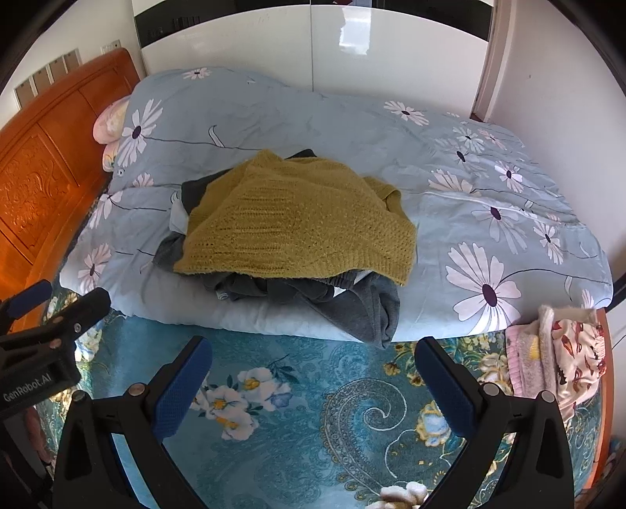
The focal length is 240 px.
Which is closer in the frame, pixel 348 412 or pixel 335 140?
pixel 348 412

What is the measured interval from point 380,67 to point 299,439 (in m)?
1.581

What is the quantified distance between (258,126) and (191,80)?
1.091 feet

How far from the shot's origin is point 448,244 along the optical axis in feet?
1.469

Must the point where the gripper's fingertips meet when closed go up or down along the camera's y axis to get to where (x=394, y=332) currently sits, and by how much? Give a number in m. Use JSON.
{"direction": "down", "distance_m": 0.069}

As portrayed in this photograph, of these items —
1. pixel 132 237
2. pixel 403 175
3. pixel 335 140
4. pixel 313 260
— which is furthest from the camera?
pixel 335 140

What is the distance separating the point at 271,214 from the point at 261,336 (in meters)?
0.226

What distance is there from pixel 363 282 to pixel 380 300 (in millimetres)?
41

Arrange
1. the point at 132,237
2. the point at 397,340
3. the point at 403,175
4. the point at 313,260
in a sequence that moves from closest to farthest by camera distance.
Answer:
1. the point at 313,260
2. the point at 397,340
3. the point at 132,237
4. the point at 403,175

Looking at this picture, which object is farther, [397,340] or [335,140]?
[335,140]

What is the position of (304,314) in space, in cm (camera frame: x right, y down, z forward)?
(-1.5, 7.8, 39.7)

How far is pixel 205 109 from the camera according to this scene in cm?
60.8

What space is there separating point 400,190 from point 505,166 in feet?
1.949

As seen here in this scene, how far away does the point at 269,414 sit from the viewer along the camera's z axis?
354 millimetres

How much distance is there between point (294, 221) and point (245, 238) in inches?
3.03

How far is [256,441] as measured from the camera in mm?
326

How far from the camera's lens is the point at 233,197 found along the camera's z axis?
1.214 ft

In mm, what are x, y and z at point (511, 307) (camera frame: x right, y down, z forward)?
(413, 80, 368)

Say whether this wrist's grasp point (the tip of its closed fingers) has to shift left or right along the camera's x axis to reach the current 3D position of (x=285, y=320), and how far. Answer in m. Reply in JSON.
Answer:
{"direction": "left", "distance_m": 0.047}

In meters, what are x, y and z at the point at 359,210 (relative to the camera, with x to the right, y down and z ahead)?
(0.077, -0.097, 0.385)

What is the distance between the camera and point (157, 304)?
410mm

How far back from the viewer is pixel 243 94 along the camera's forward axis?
27.08 inches

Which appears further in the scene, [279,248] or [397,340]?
[397,340]

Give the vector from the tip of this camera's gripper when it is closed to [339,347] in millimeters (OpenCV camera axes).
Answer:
(45, 105, 282)

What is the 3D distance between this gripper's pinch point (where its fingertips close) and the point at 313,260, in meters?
0.201

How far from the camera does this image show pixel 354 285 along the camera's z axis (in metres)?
0.393

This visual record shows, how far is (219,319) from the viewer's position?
1.325ft
